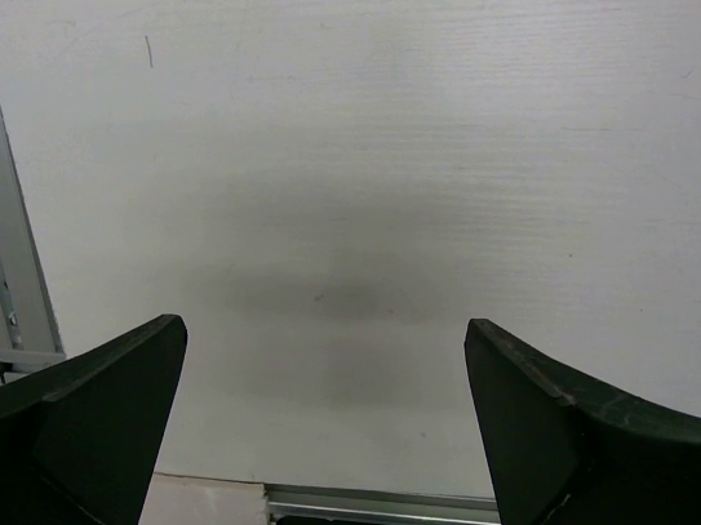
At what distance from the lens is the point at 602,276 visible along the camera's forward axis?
0.818ft

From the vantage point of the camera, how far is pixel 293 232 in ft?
0.834

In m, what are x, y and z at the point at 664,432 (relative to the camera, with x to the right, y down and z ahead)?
(0.041, 0.022, 0.066)

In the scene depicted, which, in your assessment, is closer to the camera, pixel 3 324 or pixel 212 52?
pixel 212 52

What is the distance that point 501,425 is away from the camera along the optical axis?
0.377 feet

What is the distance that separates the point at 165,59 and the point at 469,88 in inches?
5.37

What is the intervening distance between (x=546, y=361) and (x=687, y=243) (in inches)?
7.12

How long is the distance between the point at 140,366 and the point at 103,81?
0.172 metres

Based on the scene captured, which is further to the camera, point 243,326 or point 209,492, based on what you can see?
point 209,492

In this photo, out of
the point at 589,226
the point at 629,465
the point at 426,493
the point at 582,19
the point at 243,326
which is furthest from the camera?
the point at 426,493

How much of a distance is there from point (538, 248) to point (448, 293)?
0.160ft

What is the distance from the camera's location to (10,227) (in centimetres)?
28.5

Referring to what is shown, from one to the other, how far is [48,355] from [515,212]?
295 millimetres

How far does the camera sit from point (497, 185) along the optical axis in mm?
237

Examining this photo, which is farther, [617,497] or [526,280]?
[526,280]

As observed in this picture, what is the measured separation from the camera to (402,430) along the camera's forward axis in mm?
294

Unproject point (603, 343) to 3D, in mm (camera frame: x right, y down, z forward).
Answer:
(131, 42, 263)

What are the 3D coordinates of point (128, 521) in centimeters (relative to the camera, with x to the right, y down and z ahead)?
(-5.0, 5.9, 11.2)

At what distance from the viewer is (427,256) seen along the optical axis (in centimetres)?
25.3

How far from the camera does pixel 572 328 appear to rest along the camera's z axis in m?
0.261

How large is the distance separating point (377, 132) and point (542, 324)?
5.09 inches

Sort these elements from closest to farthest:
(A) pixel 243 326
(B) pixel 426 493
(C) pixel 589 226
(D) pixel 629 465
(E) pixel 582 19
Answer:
(D) pixel 629 465 < (E) pixel 582 19 < (C) pixel 589 226 < (A) pixel 243 326 < (B) pixel 426 493

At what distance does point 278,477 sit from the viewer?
1.040ft
